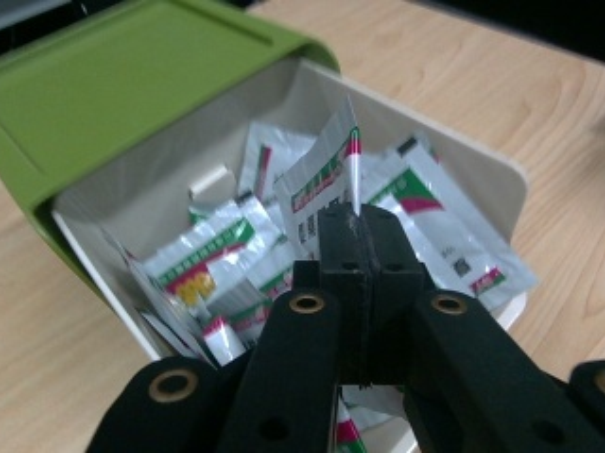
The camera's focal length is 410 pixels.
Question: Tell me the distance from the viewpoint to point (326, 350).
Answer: The depth is 0.062 m.

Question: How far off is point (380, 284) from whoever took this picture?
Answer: 0.078 m or so.

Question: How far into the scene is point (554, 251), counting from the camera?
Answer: 0.248 m or so.

